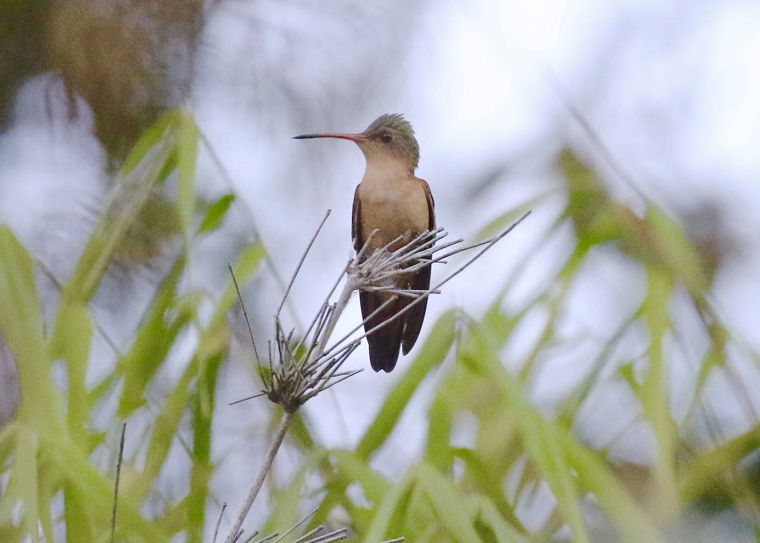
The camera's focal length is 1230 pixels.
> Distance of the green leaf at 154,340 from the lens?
49.3cm
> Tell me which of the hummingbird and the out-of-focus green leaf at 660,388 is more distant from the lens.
the out-of-focus green leaf
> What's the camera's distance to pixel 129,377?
48.2cm
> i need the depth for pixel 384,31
59.5cm
